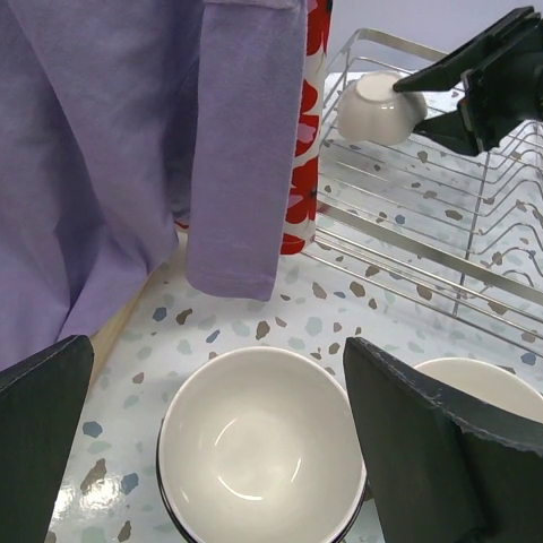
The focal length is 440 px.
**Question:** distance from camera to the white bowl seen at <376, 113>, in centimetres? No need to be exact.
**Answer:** 46 cm

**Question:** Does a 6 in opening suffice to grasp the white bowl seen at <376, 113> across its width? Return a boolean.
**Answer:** true

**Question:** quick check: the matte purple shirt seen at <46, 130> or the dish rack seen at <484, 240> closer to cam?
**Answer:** the matte purple shirt

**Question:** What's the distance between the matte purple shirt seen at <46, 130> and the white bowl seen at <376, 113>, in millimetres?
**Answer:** 346 mm

